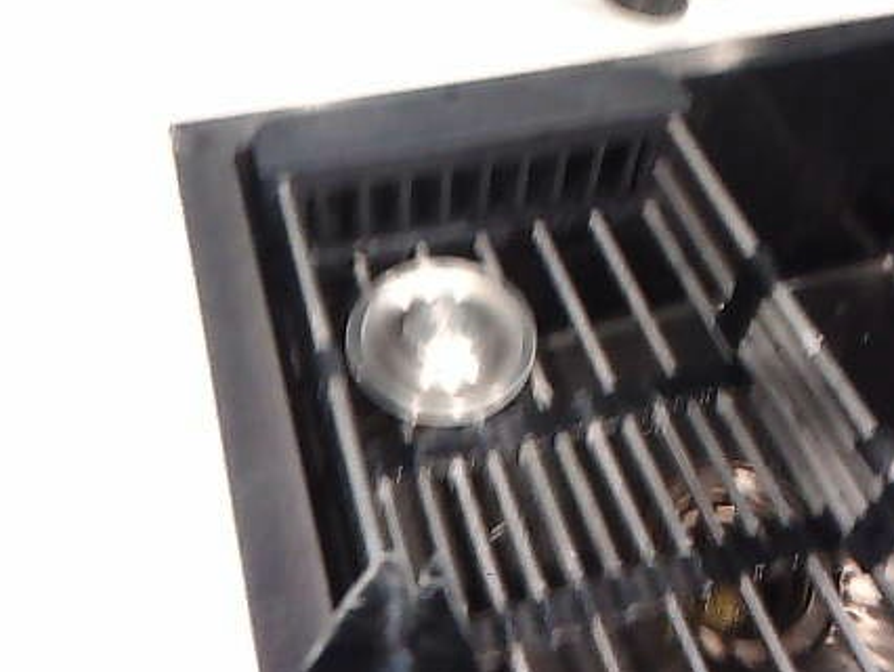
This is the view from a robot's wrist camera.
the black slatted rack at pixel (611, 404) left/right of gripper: right
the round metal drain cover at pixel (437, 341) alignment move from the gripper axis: left by 2.4 centimeters; down by 17.8 centimeters
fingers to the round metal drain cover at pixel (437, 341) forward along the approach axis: 28.3 centimeters
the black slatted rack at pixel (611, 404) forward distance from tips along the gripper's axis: 27.2 centimeters
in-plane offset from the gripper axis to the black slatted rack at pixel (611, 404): right by 5.5 centimeters; down by 20.4 centimeters
